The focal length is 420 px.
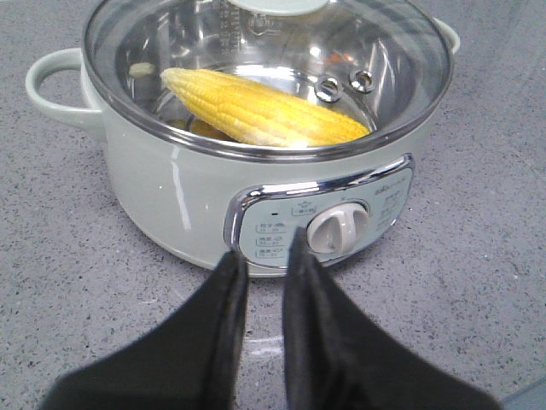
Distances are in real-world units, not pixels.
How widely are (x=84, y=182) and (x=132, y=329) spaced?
0.475ft

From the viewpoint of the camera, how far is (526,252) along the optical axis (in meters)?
0.343

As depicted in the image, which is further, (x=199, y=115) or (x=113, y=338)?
(x=199, y=115)

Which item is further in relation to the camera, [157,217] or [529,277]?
[529,277]

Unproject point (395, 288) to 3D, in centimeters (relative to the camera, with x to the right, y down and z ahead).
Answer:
(9.0, 7.6, 31.2)

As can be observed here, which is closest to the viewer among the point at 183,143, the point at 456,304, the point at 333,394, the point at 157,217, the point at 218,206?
the point at 333,394

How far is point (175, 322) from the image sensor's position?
0.265 ft

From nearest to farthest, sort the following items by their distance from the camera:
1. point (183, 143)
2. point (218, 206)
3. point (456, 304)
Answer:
point (183, 143)
point (218, 206)
point (456, 304)

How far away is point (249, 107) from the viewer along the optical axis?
0.300m

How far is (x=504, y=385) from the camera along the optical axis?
0.887ft

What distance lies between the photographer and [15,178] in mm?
358

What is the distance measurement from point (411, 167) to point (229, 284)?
180 millimetres

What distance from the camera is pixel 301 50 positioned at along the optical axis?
1.247ft

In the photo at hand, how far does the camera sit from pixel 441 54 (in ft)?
0.901

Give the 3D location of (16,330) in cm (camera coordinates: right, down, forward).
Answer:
(-16.7, 9.4, 27.3)

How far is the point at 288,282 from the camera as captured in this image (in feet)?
0.384

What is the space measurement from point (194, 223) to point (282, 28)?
214 millimetres

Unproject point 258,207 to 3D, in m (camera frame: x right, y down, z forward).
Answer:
(-0.008, 0.012, 0.223)

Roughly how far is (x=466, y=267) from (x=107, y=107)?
0.922 ft

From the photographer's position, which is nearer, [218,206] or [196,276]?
[218,206]

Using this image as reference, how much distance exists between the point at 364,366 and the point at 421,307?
0.855 feet

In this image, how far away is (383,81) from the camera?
31.7 centimetres

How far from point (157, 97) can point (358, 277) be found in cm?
21.0
